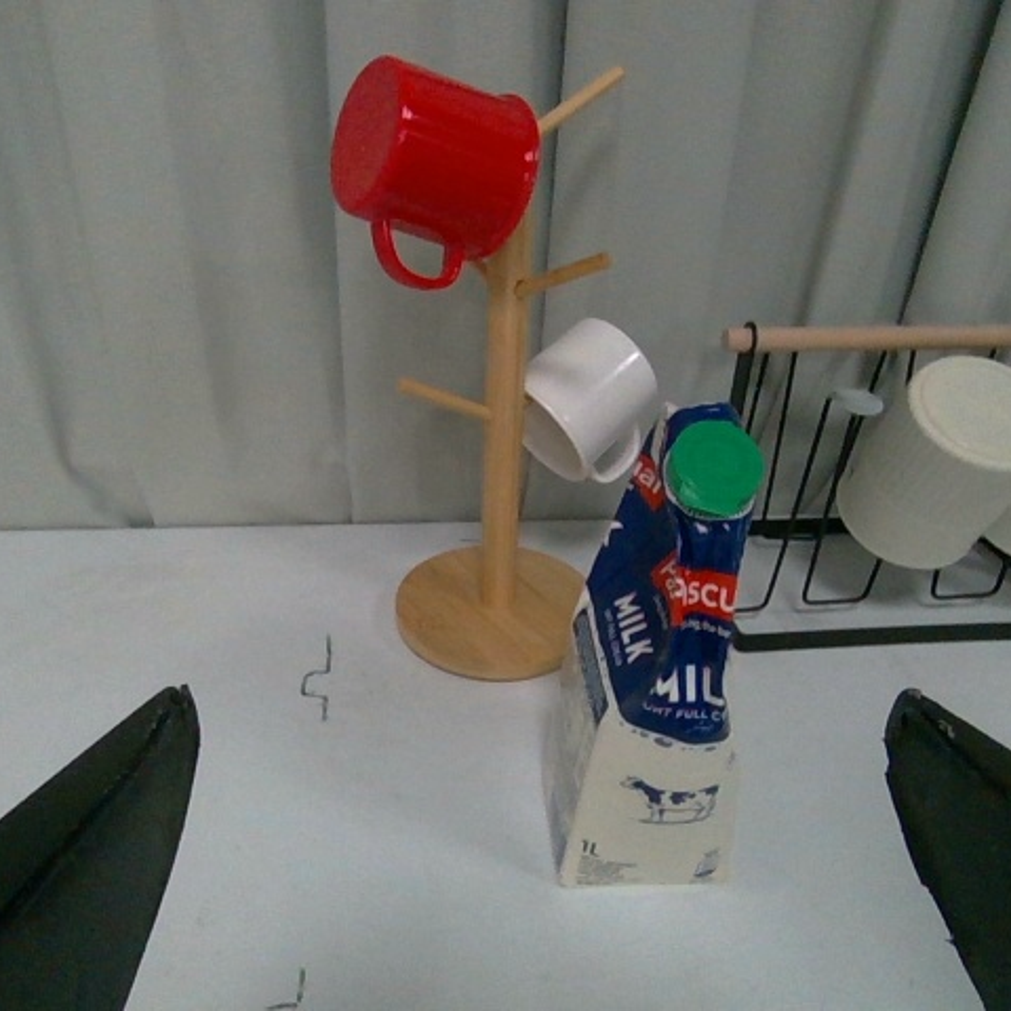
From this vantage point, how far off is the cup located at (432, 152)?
0.332 metres
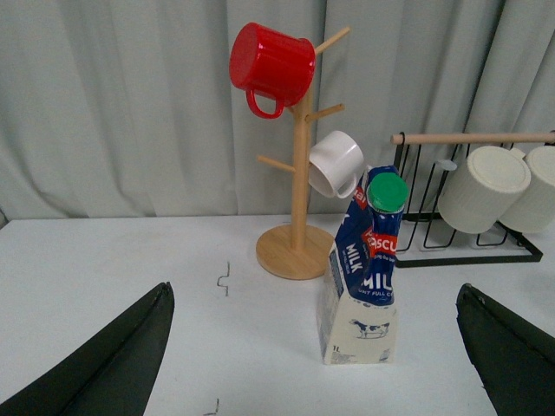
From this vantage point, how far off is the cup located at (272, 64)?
0.333 metres
